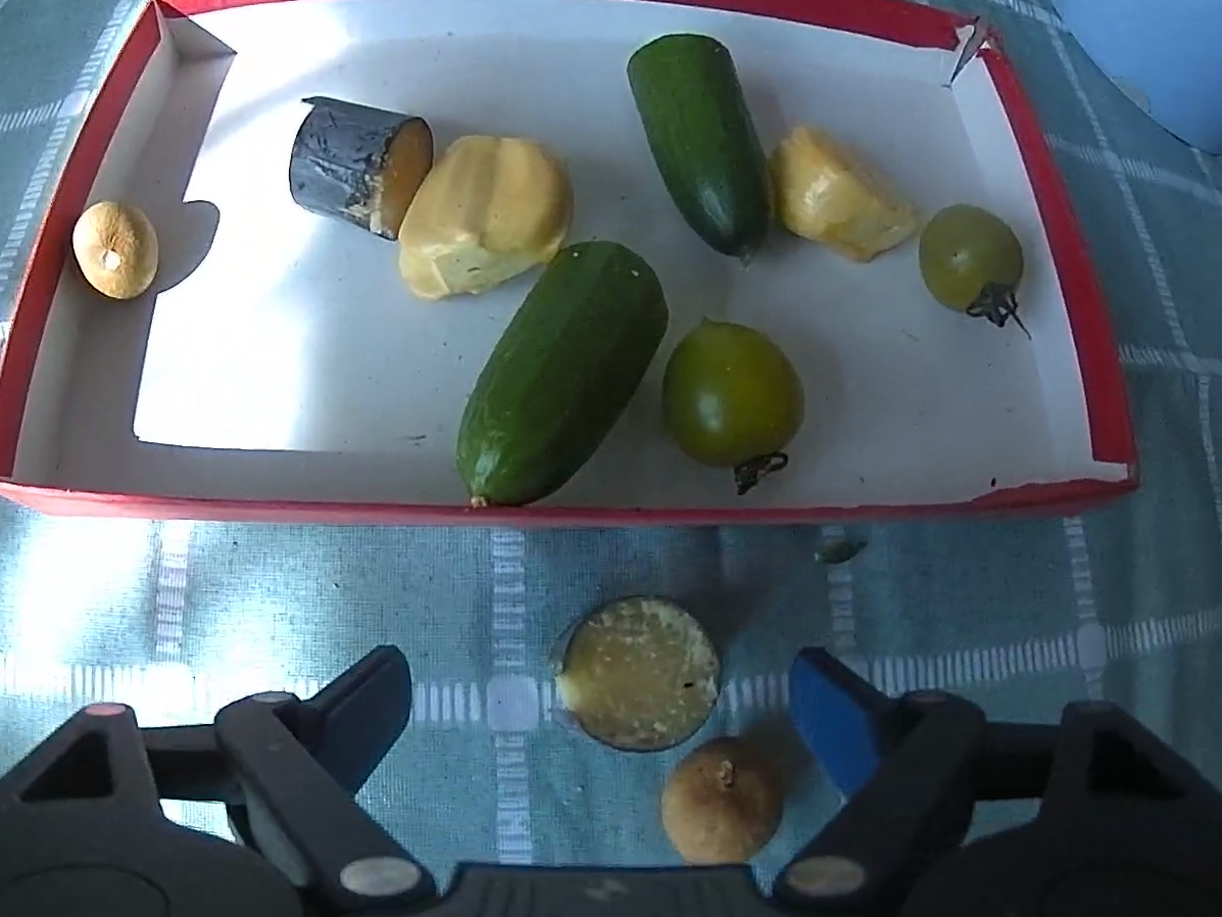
From the camera's view, which way should the cut stub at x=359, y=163 not be slid if it is meant to get closer to the green tomato at x=733, y=398 sideways: left or right?
left
Suppose the cut stub leans over sideways onto the cucumber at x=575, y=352. Which side of the cut stub should be propped, right or left, camera's view?
right
Ranked by vertical place in the image, with rank 1 nearest the top edge, which of the cucumber or the cut stub has the lower-numbered rank?
the cut stub
Reading the picture as a north-up map, is the cucumber further north than the cut stub?
no
